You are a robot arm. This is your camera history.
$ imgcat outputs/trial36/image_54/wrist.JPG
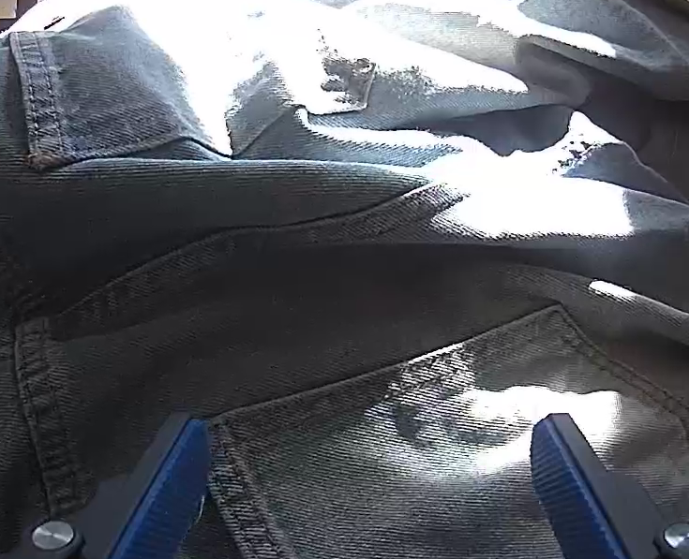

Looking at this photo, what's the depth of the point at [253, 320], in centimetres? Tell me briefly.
Depth: 17.8 centimeters.
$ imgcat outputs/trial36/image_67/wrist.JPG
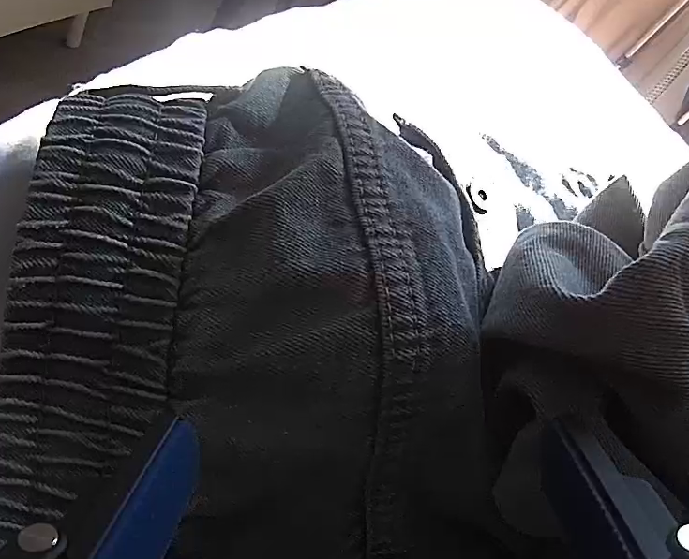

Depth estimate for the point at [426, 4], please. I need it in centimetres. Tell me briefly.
42.3 centimeters from the camera.
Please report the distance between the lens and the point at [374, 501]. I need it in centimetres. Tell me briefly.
Around 14.6 centimeters.
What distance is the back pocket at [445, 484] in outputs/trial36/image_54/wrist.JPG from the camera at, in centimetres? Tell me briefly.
Depth: 17.0 centimeters.
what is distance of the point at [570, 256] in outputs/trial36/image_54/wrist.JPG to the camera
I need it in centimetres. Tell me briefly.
Approximately 21.0 centimeters.
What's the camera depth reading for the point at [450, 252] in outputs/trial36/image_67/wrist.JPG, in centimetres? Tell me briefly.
Around 15.7 centimeters.
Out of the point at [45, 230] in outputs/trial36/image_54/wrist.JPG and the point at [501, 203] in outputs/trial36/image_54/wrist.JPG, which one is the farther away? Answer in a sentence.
The farther one is the point at [501, 203] in outputs/trial36/image_54/wrist.JPG.
